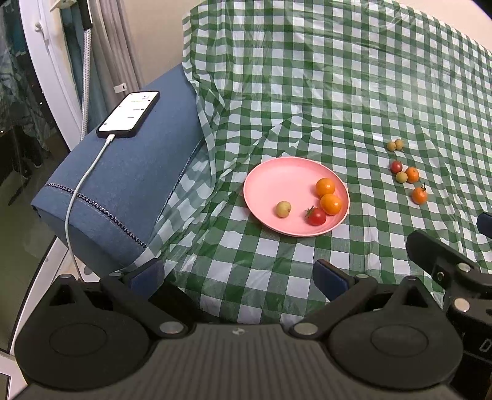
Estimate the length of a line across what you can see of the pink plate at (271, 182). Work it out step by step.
Real size ≈ 19.6 cm
Edges: (243, 187), (349, 206)
Apparent size = √((349 − 243)² + (206 − 187)²) = 108 px
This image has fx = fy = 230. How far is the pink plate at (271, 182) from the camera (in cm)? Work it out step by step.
Depth = focal length × real size ÷ apparent size = 230 × 19.6 ÷ 108 = 41.7 cm
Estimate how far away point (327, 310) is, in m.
0.07
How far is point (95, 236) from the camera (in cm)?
23.4
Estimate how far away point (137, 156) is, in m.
0.32
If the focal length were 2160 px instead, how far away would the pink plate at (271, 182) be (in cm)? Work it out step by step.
Depth = focal length × real size ÷ apparent size = 2160 × 19.6 ÷ 108 = 392.0 cm
